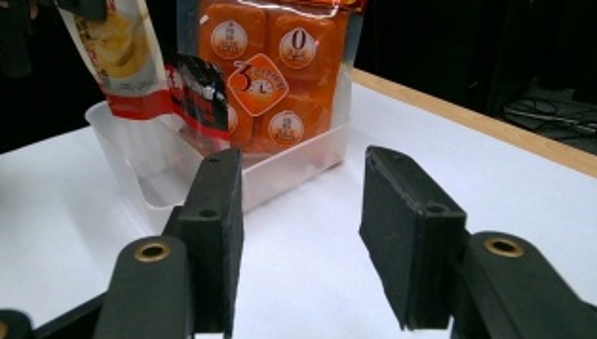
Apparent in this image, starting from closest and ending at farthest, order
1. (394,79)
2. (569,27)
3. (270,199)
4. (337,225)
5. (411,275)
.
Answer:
(411,275) → (337,225) → (270,199) → (394,79) → (569,27)

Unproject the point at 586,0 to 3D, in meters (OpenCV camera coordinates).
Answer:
(1.228, -0.722, 1.816)

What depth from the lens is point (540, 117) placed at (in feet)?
6.177

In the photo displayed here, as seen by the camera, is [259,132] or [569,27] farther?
[569,27]

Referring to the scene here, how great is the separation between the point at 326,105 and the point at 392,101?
0.571ft

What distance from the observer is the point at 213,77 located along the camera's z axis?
321 mm

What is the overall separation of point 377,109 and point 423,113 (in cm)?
5.7

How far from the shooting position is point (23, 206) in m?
0.402

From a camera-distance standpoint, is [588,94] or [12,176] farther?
[588,94]

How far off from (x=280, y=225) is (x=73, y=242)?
0.612ft

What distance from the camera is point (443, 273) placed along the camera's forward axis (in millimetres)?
79

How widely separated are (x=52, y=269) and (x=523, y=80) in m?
2.116

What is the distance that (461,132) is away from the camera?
19.27 inches

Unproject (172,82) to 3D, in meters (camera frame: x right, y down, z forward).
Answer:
(-0.116, -0.080, 0.370)

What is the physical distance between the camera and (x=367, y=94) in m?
0.588

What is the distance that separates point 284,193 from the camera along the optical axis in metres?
0.408

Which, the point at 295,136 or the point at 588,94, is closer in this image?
the point at 295,136

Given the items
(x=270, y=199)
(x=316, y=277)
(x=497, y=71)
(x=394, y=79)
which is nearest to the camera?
(x=316, y=277)

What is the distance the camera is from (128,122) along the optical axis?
40.2cm

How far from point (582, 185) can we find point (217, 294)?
42.9 cm

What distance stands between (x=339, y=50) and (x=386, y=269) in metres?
0.341

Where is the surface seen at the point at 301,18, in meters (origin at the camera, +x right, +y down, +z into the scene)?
(0.002, -0.145, 0.391)

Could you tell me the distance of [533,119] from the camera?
6.165 feet
